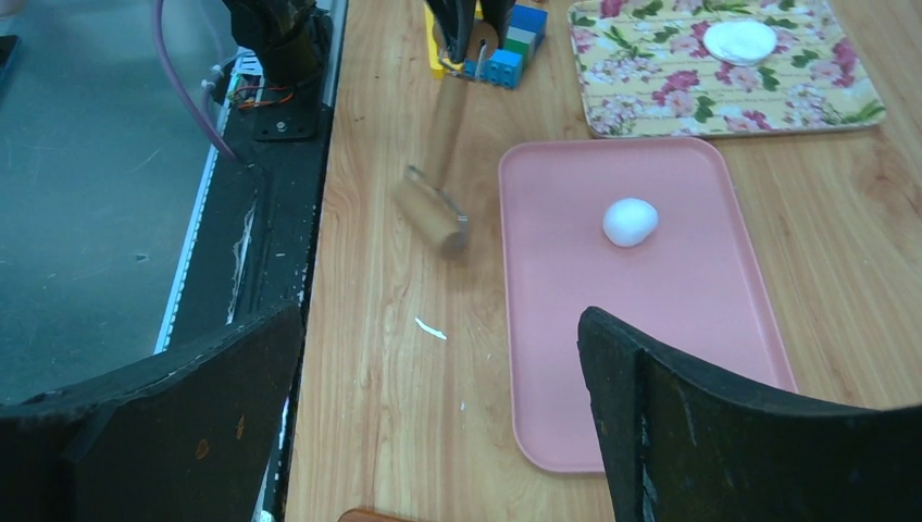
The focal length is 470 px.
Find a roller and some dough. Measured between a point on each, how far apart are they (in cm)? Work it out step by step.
Roller: at (433, 214), depth ≈ 42.8 cm
Dough: at (632, 218), depth ≈ 40.3 cm
Difference in the image plane ≈ 17.3 cm
Depth difference = 42.8 − 40.3 = 2.5 cm
Straight-line distance = √(difference in the image plane² + depth difference²) = √(17.3² + 2.5²) = 17.5 cm
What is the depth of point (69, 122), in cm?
54.5
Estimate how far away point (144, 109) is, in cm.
54.7
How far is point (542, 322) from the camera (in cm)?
40.3
